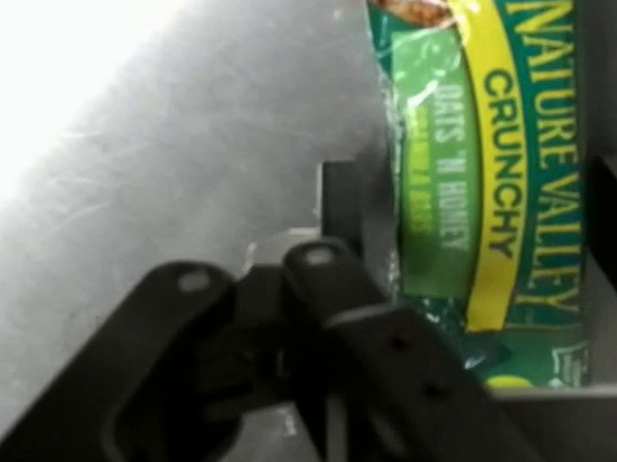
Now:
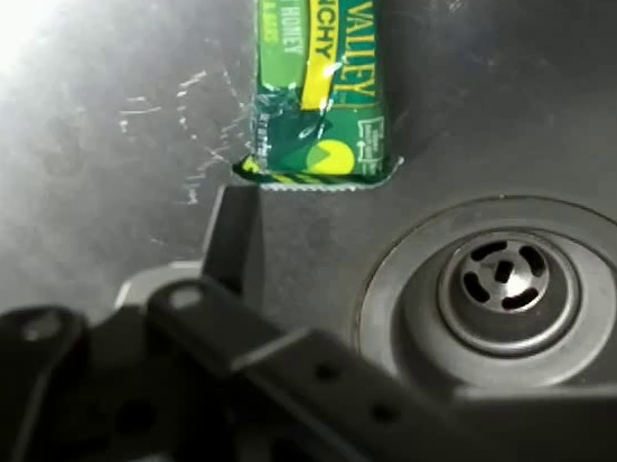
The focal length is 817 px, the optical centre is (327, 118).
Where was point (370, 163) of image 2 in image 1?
hidden
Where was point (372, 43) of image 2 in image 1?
[576, 234]
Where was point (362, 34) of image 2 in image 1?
[561, 221]
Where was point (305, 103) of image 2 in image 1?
[471, 322]
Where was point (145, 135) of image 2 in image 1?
hidden
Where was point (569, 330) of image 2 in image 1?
out of view
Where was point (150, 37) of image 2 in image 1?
[236, 207]
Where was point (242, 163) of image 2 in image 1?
hidden
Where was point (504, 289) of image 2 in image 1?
out of view
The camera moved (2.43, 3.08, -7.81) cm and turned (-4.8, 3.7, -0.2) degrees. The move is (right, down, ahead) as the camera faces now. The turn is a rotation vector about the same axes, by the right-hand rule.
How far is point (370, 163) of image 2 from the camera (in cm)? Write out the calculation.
Match in image 1: hidden, so can't triangulate
Estimated depth ~ 24.8 cm
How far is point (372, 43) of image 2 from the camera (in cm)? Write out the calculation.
Match in image 1: (576, 234)
Lens distortion: small
With the camera's turn undone = (576, 234) rotated by (4.8, -3.7, 0.2) degrees = (517, 164)
Disparity in x = 517 - 372 = 145 px
Pixels from centre = 517 - 327 = 190 px
Depth = (focal length * move right - pixels from centre * move ahead) / disparity = (817 * 2.43 - 190 * (-7.81)) / 145 = (1985.31 - (-1483.9)) / 145 = 3469.21 / 145 = 23.9 cm
